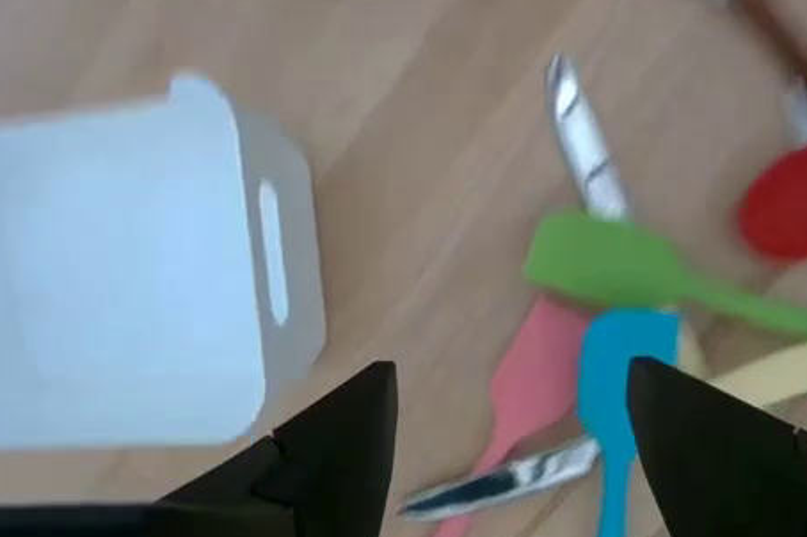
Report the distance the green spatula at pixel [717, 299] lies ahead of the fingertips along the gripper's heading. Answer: 12.7 centimeters
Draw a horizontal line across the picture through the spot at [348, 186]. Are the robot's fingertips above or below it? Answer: Below
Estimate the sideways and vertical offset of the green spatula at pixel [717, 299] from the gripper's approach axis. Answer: Right 10.0 centimeters / down 3.5 centimeters
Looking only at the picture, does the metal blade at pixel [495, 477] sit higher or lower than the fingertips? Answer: Lower
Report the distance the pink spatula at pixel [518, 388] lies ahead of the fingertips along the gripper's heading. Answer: 14.1 centimeters
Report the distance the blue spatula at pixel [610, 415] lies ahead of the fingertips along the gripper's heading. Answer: 11.0 centimeters
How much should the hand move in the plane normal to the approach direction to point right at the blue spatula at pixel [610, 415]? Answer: Right 5.5 centimeters / down 8.0 centimeters
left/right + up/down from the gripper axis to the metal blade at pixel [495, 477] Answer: Right 0.9 centimeters / down 12.7 centimeters
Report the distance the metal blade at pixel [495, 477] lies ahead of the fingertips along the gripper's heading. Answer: 12.8 centimeters
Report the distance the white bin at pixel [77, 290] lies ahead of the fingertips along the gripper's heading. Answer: 13.4 centimeters
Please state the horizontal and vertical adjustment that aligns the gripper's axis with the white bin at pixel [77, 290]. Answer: Left 17.4 centimeters / down 3.4 centimeters
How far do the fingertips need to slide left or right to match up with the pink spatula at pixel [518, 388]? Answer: Right 1.9 centimeters
